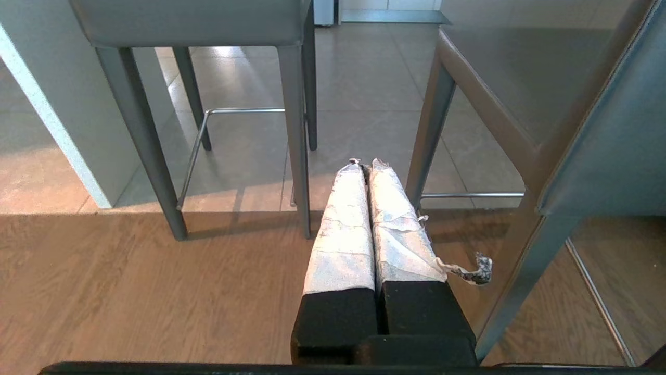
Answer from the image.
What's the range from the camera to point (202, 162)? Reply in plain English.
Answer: Its depth is about 1209 millimeters.
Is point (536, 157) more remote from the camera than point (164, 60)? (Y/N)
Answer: N
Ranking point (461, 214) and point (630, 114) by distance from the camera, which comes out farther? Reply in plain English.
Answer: Point (461, 214).
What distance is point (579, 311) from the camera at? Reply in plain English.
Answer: Point (579, 311) sits about 817 millimeters away.
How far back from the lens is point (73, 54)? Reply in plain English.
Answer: Looks like 867 millimeters.
